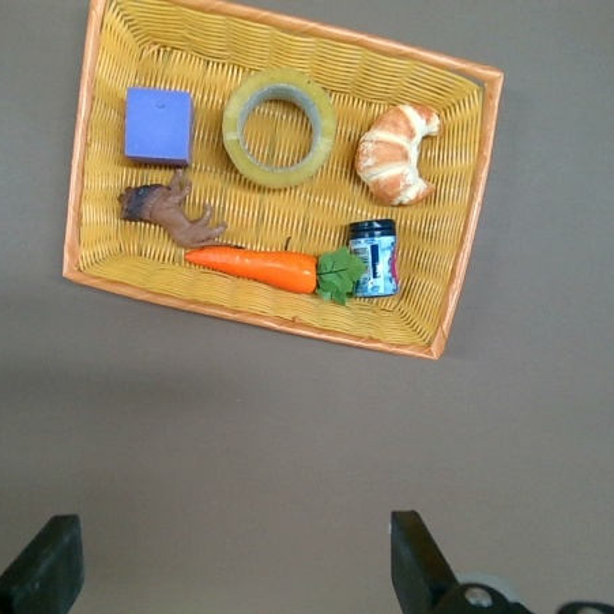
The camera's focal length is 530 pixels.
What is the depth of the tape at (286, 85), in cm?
50.7
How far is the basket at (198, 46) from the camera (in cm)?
50.7
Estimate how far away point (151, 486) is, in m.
0.618
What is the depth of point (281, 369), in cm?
59.9
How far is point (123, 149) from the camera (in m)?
0.547
